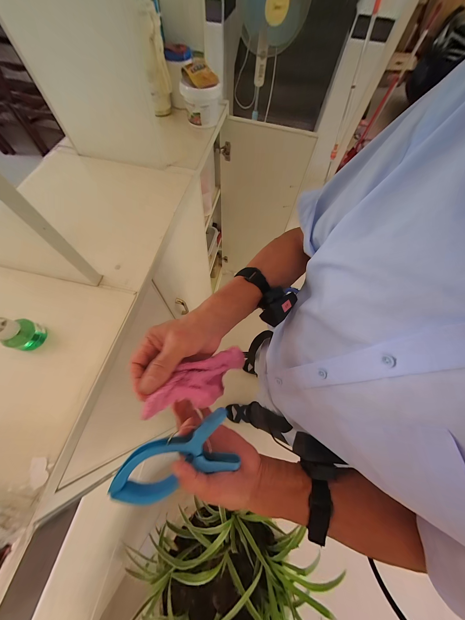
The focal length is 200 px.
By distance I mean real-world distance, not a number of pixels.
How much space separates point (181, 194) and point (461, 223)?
0.615 metres

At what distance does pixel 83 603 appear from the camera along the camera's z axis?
0.467 m

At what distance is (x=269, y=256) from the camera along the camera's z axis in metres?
0.328

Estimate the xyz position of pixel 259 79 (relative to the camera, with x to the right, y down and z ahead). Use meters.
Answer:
(0.219, -1.854, 1.621)

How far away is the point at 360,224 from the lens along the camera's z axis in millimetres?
212

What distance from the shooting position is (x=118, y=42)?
0.496 m

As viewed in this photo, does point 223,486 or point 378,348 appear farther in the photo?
point 223,486

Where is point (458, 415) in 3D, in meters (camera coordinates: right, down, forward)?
(0.154, 0.072, 0.137)

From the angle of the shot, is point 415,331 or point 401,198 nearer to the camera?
point 415,331

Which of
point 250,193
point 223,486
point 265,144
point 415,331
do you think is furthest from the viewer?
point 250,193

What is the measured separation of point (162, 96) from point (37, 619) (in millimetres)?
1262

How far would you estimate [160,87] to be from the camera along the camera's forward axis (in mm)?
557

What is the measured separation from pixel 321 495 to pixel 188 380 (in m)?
0.224

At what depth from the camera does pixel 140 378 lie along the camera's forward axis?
0.224 m

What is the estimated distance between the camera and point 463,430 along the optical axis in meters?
0.136

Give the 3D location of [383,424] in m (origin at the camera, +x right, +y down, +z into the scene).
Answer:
(0.135, 0.103, 0.181)

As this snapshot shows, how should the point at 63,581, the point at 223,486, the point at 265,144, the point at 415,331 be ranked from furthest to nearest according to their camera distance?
the point at 265,144, the point at 63,581, the point at 223,486, the point at 415,331

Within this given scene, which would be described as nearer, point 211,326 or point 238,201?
point 211,326

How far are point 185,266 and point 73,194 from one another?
40.0cm

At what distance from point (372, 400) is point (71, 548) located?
0.795 metres

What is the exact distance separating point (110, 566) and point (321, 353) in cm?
82.2

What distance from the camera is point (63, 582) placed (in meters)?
0.459

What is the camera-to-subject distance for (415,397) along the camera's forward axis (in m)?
0.158
